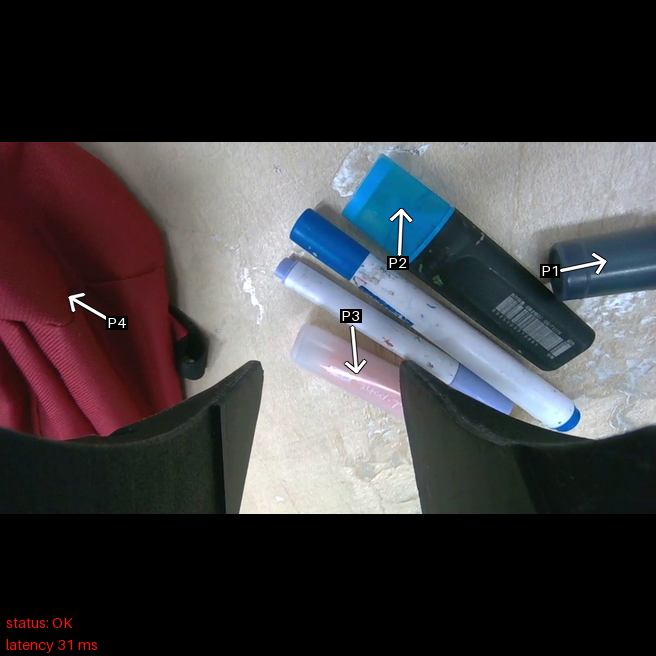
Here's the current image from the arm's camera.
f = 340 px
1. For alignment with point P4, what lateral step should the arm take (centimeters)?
Left: 10.5 cm.
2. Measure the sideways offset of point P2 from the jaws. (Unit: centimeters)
Right: 2.5 cm.
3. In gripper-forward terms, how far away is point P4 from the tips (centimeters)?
About 1.4 cm.
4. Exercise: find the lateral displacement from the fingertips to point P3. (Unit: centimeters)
Right: 1.2 cm.
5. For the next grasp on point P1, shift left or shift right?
Right.
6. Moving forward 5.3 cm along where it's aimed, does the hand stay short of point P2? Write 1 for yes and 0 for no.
0
